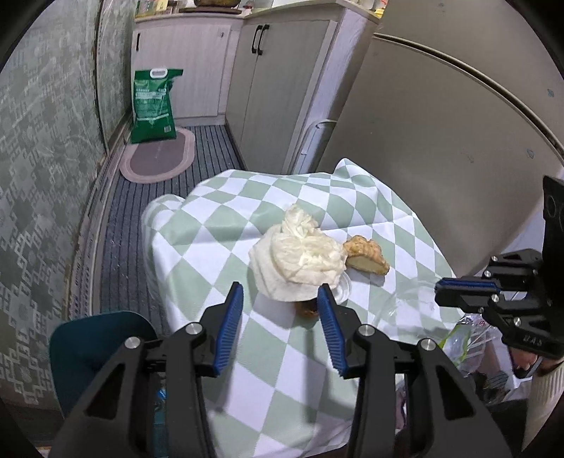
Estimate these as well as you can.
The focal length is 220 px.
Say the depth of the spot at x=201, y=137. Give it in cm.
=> Roughly 109.2cm.
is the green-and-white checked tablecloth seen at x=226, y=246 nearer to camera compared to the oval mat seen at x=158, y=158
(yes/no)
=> yes
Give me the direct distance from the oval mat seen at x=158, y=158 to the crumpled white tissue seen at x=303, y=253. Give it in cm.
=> They're about 103.6cm apart.
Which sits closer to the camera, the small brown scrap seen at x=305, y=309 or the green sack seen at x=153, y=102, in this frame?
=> The small brown scrap is nearer.
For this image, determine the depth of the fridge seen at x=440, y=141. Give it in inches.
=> 9.0in, roughly.
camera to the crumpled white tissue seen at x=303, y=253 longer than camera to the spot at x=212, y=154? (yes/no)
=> no
